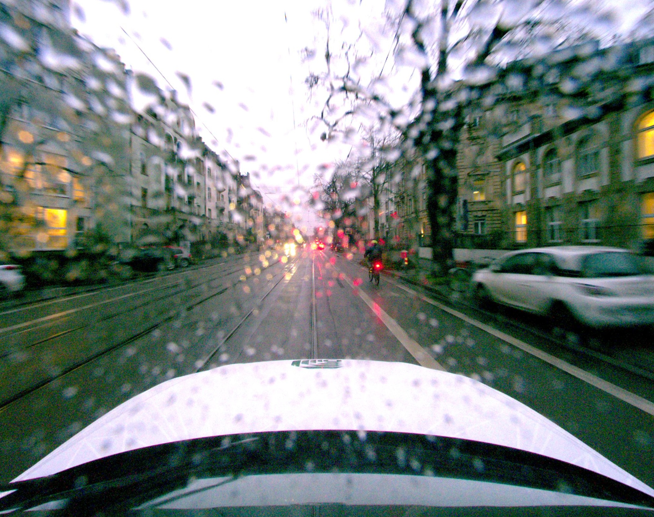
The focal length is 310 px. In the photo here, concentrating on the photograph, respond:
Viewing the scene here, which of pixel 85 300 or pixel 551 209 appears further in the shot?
pixel 551 209

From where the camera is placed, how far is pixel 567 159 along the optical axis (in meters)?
18.4

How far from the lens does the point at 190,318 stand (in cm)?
645

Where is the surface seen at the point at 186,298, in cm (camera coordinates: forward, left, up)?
(892, 417, -114)

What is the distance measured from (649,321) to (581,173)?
16.8m

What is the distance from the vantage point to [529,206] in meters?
21.8

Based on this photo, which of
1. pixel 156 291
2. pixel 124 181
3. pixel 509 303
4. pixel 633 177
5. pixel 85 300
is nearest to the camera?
pixel 509 303

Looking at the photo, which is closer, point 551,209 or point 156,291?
point 156,291

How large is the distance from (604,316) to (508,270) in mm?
1910

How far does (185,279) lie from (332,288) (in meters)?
7.77

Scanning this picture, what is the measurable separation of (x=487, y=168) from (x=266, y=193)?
30.1 metres

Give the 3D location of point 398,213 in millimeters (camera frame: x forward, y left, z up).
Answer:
(53970, -12295, 7763)

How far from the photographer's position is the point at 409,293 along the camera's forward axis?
32.0 ft

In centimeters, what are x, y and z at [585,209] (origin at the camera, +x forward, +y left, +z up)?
(1797, -1447, 275)

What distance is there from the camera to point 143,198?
30720mm

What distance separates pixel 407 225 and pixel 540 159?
28.3 meters

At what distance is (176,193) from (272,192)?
14.8 meters

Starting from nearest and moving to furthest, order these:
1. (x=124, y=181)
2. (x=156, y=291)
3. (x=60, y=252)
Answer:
(x=156, y=291), (x=60, y=252), (x=124, y=181)

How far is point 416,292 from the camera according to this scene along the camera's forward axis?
1008 cm

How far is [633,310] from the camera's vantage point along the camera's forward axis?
16.2 ft

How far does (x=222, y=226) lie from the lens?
173 ft

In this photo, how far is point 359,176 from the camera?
2442 centimetres

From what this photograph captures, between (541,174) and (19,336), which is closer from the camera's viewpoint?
(19,336)
